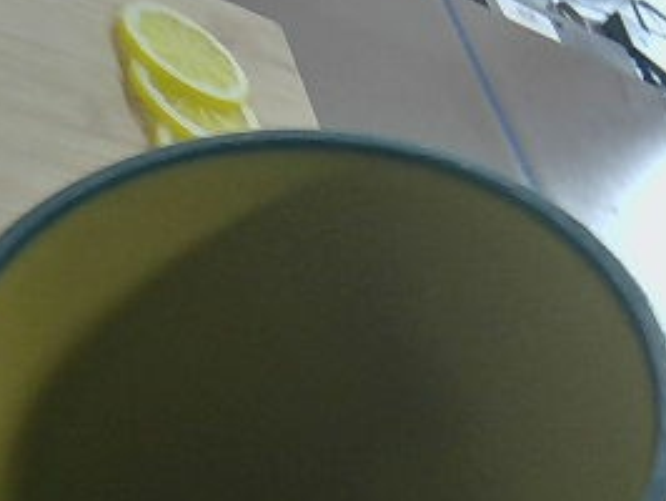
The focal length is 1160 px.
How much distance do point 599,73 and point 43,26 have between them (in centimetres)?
50.1

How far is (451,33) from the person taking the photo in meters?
0.730

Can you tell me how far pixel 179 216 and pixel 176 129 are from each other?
1.007 feet

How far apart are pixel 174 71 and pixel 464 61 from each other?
0.291 meters

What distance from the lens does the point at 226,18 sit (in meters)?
0.543

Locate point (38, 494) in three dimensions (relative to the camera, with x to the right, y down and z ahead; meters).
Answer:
(-0.038, 0.031, 0.145)

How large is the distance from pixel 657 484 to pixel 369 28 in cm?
57.0

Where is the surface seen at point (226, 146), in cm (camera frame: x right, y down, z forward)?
(-1.2, -1.2, 13.7)

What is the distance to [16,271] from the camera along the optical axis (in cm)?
12.8

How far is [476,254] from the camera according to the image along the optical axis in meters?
0.140

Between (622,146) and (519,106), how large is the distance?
0.097 m

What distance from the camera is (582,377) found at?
0.133 meters

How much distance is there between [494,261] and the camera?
5.46 inches

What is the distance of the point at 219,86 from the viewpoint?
48.2cm

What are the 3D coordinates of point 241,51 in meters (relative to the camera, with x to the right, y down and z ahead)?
(-0.042, -0.089, 0.537)

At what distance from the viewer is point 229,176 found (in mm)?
139

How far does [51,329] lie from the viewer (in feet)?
0.447
